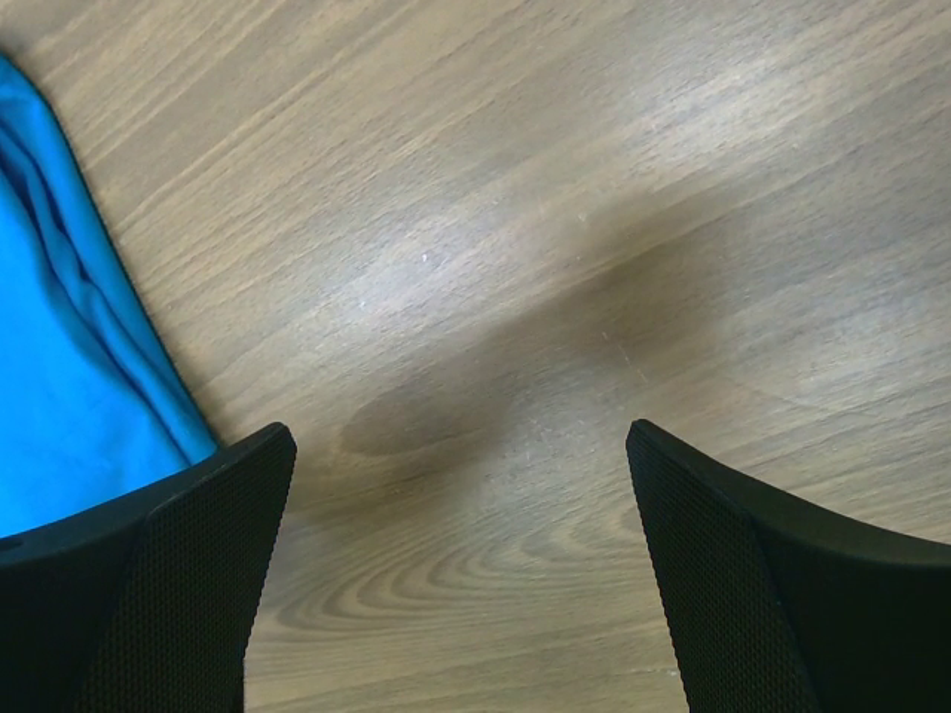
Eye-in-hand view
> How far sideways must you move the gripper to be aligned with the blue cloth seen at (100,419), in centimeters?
16.5 left
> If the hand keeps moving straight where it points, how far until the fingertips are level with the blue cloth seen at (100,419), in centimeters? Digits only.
6.8
